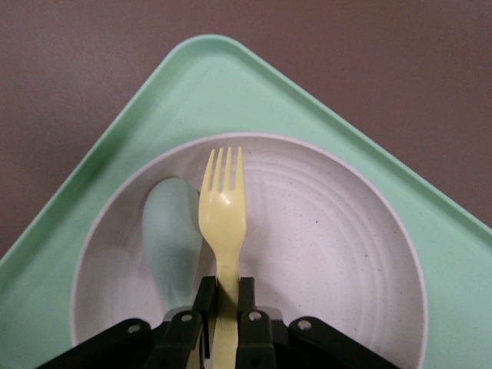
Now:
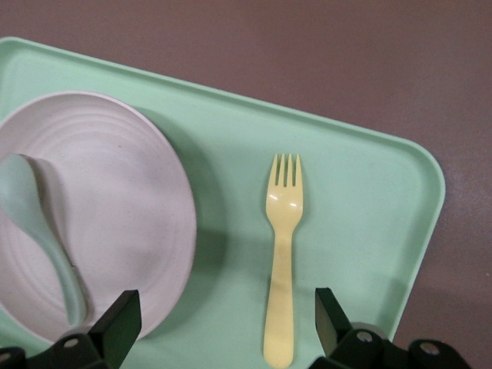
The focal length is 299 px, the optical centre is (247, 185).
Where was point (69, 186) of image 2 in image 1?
hidden
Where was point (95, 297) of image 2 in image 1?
out of view
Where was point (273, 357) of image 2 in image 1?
out of view
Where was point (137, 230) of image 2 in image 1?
hidden
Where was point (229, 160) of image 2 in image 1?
[453, 289]
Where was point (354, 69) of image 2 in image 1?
out of view
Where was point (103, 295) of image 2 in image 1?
out of view
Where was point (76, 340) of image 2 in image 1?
on the gripper
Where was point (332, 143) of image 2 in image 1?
out of view
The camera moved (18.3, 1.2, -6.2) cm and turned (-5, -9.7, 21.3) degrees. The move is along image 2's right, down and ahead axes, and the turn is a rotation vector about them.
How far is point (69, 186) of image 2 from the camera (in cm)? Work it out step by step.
Same point in image 1: hidden, so can't triangulate
Depth by eye ~ 24.5 cm
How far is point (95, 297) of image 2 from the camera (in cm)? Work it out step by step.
Same point in image 1: out of view, so can't triangulate
Depth by eye ~ 24.7 cm
